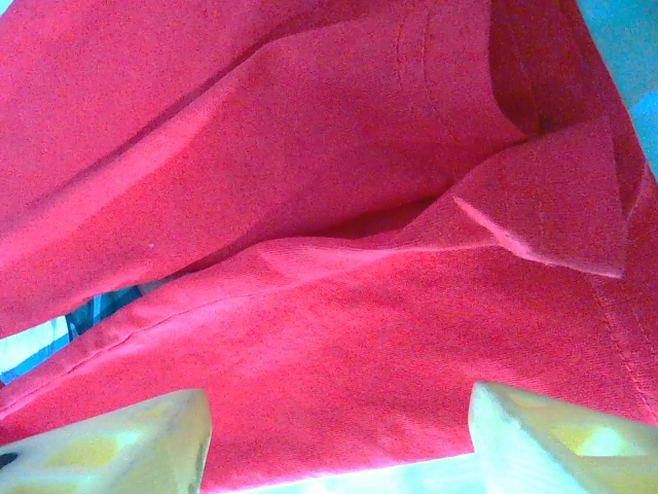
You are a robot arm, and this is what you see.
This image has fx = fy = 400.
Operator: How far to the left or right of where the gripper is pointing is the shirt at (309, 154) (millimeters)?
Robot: left 9
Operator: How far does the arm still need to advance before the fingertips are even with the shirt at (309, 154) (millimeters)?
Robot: 66
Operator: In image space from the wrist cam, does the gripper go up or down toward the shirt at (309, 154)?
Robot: up
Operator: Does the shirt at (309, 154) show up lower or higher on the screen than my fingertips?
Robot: higher
